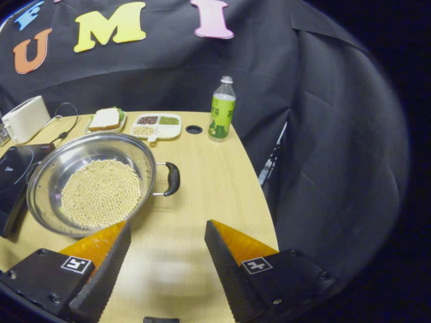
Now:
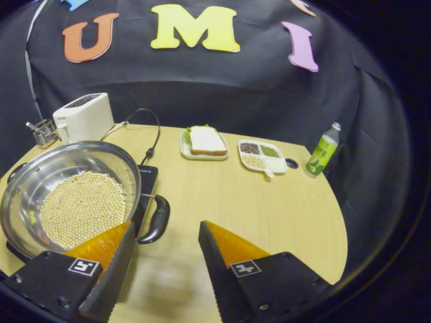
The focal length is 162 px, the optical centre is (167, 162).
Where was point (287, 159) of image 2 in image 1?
[190, 126]
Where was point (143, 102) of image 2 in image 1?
[73, 97]
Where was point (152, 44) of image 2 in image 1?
[75, 49]
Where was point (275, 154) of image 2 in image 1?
[175, 123]
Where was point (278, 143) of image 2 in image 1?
[184, 113]
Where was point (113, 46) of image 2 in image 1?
[48, 56]
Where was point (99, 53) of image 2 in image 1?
[39, 63]
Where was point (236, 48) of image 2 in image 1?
[142, 36]
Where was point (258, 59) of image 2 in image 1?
[163, 40]
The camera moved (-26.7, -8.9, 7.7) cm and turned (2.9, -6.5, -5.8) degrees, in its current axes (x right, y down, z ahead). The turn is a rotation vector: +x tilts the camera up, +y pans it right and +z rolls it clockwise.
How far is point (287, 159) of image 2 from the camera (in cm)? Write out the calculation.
Match in image 1: (190, 126)
Lens distortion: too large to triangulate
Depth by eye ~ 45.7 cm
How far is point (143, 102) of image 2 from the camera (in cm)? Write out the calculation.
Match in image 1: (73, 97)
Lens distortion: too large to triangulate
Depth by eye ~ 68.6 cm
